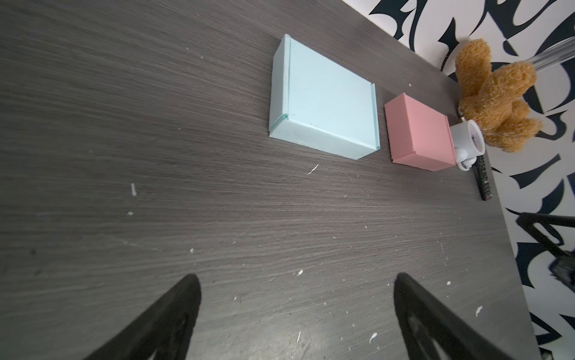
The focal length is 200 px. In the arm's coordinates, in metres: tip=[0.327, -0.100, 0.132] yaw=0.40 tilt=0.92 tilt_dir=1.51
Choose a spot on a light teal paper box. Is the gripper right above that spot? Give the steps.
Light teal paper box: pixel (324, 105)
Where the gripper would land: (229, 266)
Offset right in the picture ≈ 0.086 m
Offset up in the picture ≈ 0.170 m
Picture right, in the arm's axes = (cos(yaw), sin(yaw)) = (cos(0.40), sin(0.40)) = (0.921, 0.389)
Picture up, in the arm's axes = (-sin(yaw), cos(yaw)) = (-0.389, 0.921)
Move = offset right × picture right + offset up × picture up = 0.086 × (0.921, 0.389) + 0.170 × (-0.389, 0.921) = (0.013, 0.190) m
Goal = tip + move = (0.327, -0.100) + (0.013, 0.190) = (0.340, 0.090) m
Distance to move = √(0.013² + 0.190²) = 0.190 m
Lined up (within 0.02 m)? 0.190 ≥ 0.02, so no
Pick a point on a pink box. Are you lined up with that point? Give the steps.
Pink box: pixel (418, 128)
Where the gripper would land: (229, 266)
Offset right in the picture ≈ 0.291 m
Offset up in the picture ≈ 0.200 m
Picture right, in the arm's axes = (cos(yaw), sin(yaw)) = (cos(0.40), sin(0.40)) = (0.921, 0.389)
Picture up, in the arm's axes = (-sin(yaw), cos(yaw)) = (-0.389, 0.921)
Move = offset right × picture right + offset up × picture up = 0.291 × (0.921, 0.389) + 0.200 × (-0.389, 0.921) = (0.190, 0.297) m
Goal = tip + move = (0.327, -0.100) + (0.190, 0.297) = (0.517, 0.197) m
Distance to move = √(0.190² + 0.297²) = 0.353 m
Lined up (within 0.02 m)? 0.353 ≥ 0.02, so no
